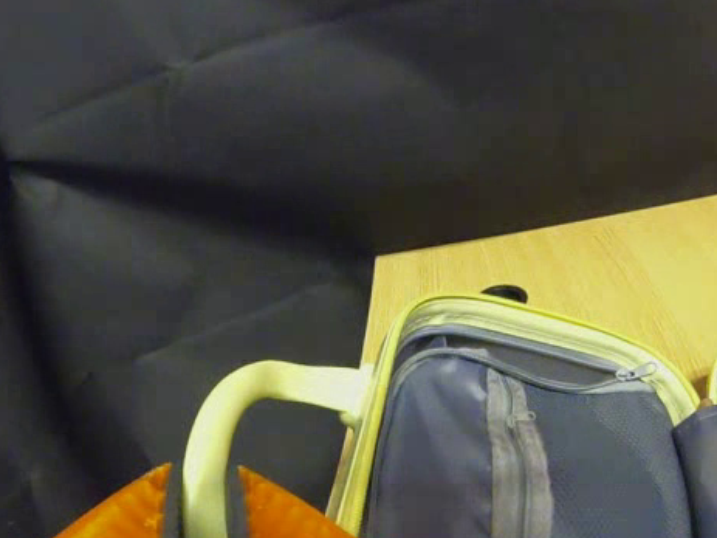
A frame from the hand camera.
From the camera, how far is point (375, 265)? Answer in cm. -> Approximately 67.5 cm.
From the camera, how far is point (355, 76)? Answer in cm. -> Approximately 48.9 cm.
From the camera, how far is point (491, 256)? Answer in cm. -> Approximately 62.6 cm.
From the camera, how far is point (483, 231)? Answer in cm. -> Approximately 63.7 cm.
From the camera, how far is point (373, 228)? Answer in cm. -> Approximately 63.0 cm.
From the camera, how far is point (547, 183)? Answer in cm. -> Approximately 58.3 cm.
